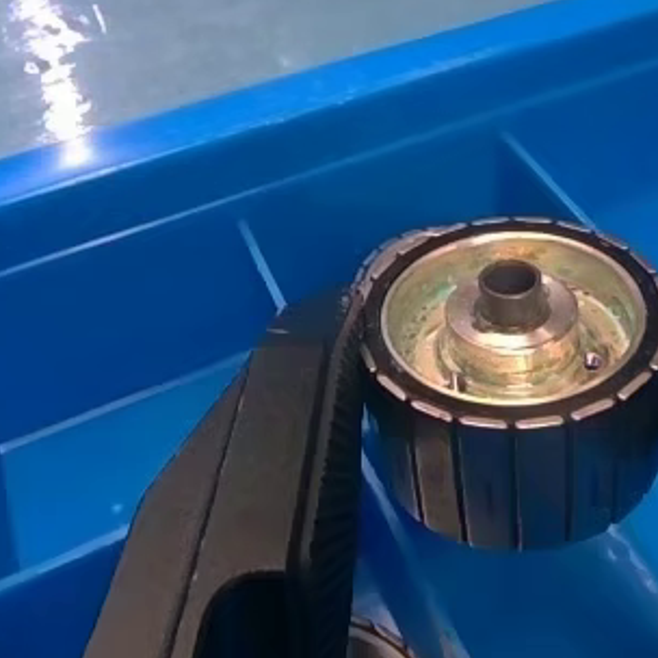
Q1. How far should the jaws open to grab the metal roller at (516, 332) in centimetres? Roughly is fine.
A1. To fit around the metal roller at (516, 332), the fingers should spread 3 centimetres.

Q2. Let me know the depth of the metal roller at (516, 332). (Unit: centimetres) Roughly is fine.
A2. Measured from the camera, the metal roller at (516, 332) is 9 centimetres away.

